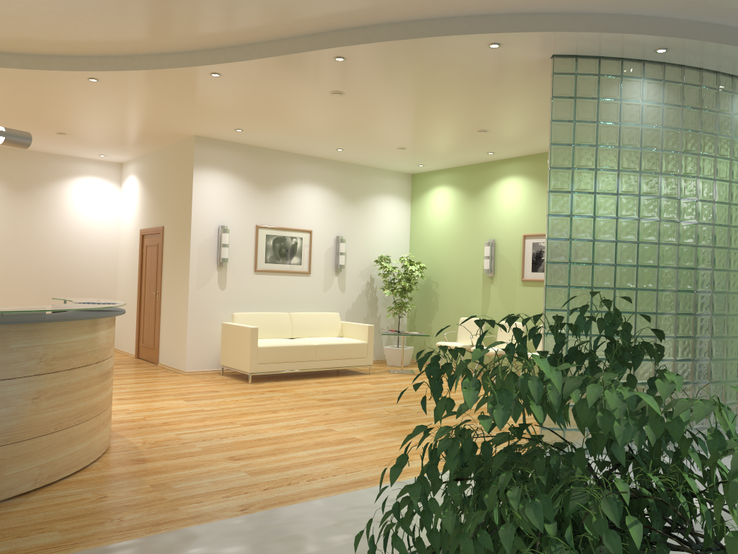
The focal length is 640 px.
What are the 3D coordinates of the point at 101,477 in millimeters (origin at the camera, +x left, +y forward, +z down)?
(1808, 4317, 1351)

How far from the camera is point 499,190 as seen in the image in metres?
9.88

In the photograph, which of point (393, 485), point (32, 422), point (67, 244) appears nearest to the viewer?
point (32, 422)

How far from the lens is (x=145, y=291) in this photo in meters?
10.3

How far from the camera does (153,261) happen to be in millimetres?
10052

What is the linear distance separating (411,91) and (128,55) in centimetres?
280

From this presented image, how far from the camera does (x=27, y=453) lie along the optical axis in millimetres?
3915

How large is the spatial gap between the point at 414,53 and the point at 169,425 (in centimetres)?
398

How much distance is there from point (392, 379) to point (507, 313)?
80.9 inches

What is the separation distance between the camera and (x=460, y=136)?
8.46m

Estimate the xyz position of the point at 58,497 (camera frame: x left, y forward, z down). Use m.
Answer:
(1.89, 3.90, 1.34)

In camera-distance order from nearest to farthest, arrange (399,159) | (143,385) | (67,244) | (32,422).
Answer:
(32,422) < (143,385) < (399,159) < (67,244)

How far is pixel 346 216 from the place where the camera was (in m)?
10.6

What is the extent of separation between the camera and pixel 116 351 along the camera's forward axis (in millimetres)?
11275

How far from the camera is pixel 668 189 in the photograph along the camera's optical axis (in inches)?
217

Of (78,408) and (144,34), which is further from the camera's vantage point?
(144,34)

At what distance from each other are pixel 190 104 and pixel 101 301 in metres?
3.01

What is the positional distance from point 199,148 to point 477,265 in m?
4.57

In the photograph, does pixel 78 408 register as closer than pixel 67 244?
Yes

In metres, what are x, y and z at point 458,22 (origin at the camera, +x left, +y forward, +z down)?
(-0.71, 5.04, -2.01)

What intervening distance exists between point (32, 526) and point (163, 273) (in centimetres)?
654

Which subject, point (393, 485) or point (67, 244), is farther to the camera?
point (67, 244)

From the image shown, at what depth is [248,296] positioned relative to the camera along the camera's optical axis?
949 centimetres
